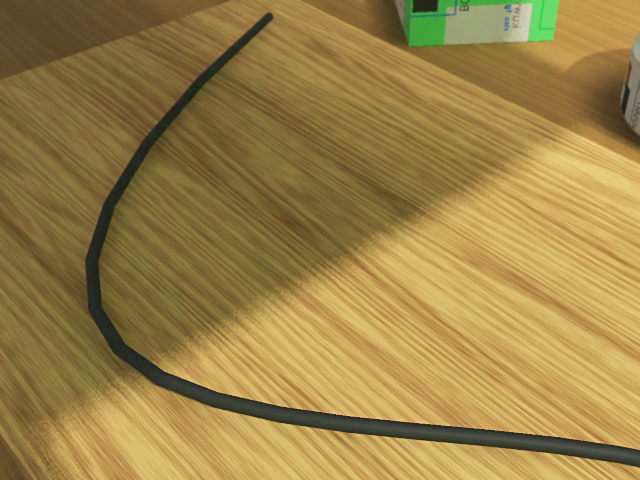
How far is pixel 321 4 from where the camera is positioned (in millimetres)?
480

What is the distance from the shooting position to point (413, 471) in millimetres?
230

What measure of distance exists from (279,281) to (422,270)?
0.154 ft

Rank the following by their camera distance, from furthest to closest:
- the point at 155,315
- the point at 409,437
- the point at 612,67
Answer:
the point at 612,67
the point at 155,315
the point at 409,437

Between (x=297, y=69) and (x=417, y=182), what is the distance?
102 millimetres

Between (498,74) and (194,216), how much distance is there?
17.5 cm

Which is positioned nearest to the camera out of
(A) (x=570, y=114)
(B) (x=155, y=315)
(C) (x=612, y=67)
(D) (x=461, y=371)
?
(D) (x=461, y=371)

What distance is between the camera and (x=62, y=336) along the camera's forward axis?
0.271 m

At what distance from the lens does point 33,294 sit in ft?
0.939

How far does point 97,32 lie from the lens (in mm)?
457

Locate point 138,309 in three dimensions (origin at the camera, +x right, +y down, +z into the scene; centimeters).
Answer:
(-5.7, 2.2, 28.0)

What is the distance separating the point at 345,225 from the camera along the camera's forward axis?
1.024 ft

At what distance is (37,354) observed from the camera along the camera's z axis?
26.5 cm

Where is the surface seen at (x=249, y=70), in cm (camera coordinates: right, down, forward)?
(-3.2, -7.7, 40.3)

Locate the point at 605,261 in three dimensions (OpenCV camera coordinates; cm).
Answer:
(9.4, 0.7, 29.5)

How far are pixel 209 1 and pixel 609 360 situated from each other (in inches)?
12.38

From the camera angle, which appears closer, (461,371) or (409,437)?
(409,437)

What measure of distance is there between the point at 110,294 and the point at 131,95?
5.11 inches

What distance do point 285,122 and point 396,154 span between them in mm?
51

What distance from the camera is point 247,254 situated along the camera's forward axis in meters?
0.300

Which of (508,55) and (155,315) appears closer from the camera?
(155,315)

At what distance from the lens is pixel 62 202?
325mm

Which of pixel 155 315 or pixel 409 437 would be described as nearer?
pixel 409 437
